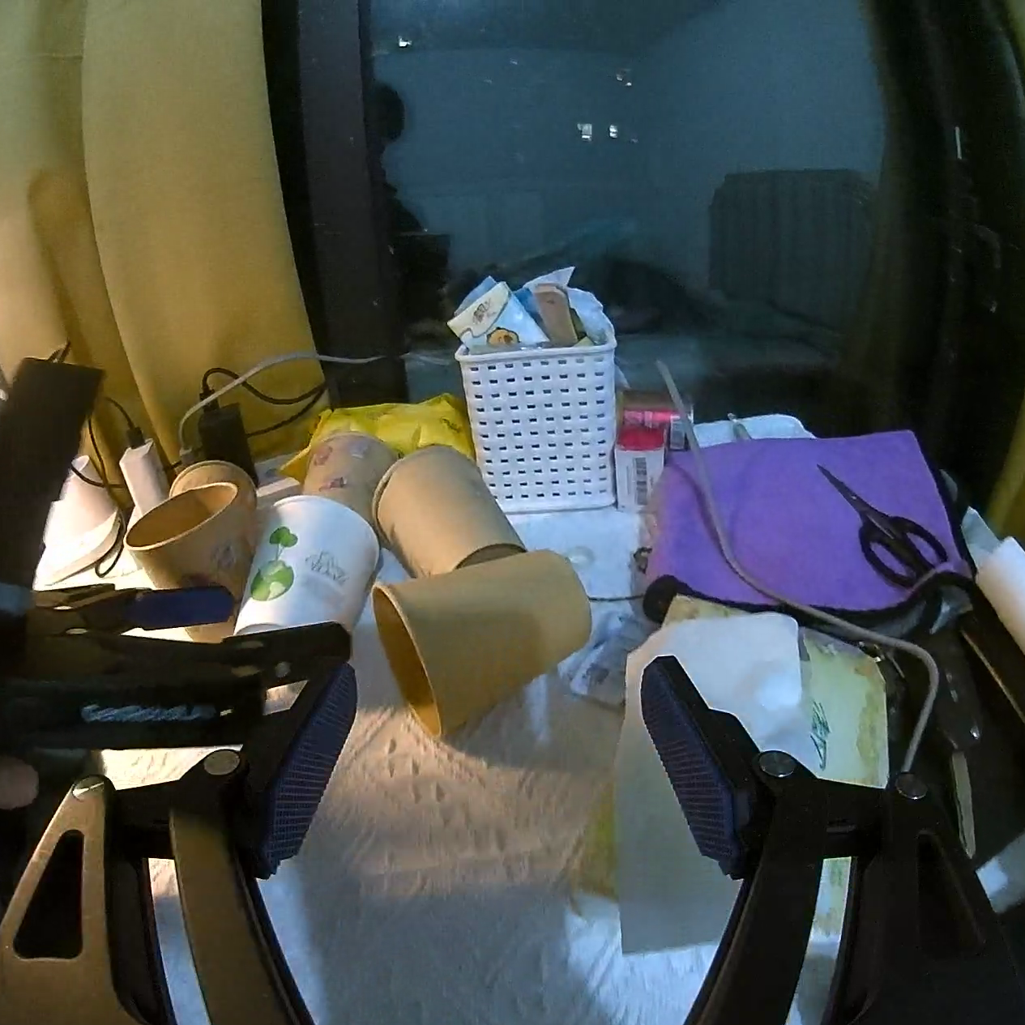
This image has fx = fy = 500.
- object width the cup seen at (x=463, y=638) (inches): 2.2
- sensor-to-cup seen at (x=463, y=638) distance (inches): 7.1
